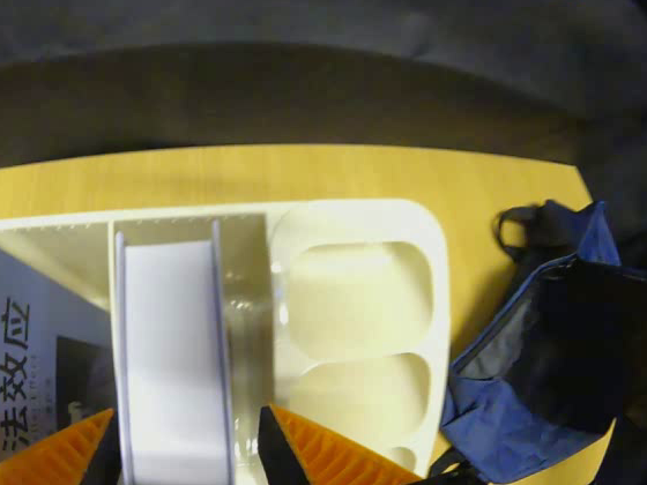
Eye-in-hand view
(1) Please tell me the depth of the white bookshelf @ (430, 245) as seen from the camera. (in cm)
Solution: 20.3 centimeters
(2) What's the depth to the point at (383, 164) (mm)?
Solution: 452 millimeters
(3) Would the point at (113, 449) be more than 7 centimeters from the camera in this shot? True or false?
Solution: true
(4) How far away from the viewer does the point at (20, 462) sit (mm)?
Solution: 60 millimeters
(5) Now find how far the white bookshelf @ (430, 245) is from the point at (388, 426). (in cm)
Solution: 12.0 centimeters
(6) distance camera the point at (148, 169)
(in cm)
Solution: 37.7 centimeters
